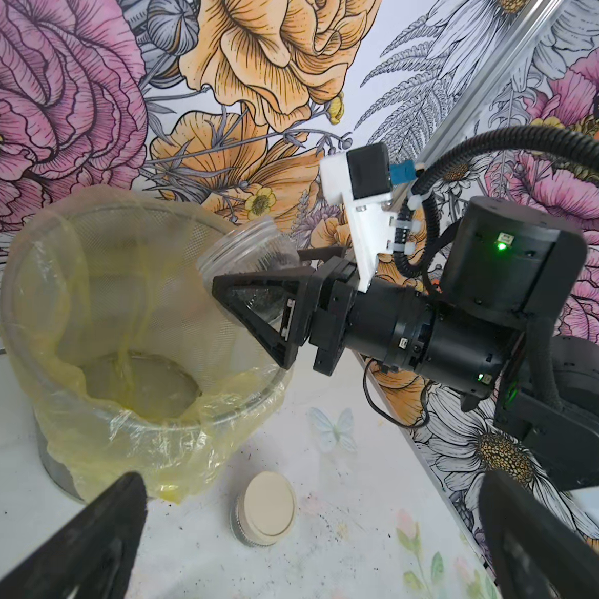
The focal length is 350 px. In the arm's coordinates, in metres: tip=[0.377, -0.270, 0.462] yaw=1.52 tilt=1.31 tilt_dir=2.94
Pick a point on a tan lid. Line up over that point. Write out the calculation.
Tan lid: at (265, 507)
Where the gripper would land: below the picture
Error right in the picture: about 0.133 m
Error up in the picture: about 0.115 m
Picture right, in the arm's axes = (cos(yaw), sin(yaw)) = (cos(1.52), sin(1.52)) = (0.051, 0.999)
Picture up, in the arm's axes = (-sin(yaw), cos(yaw)) = (-0.999, 0.051)
Move = error right * picture right + error up * picture up = 0.133 * (0.051, 0.999) + 0.115 * (-0.999, 0.051) = (-0.108, 0.139) m
Target = tip + move = (0.377, -0.270) + (-0.108, 0.139) = (0.269, -0.131) m
Distance to move = sqrt((-0.108)^2 + 0.139^2) = 0.176 m
Already lined up (within 0.02 m)? 0.176 >= 0.02, so no
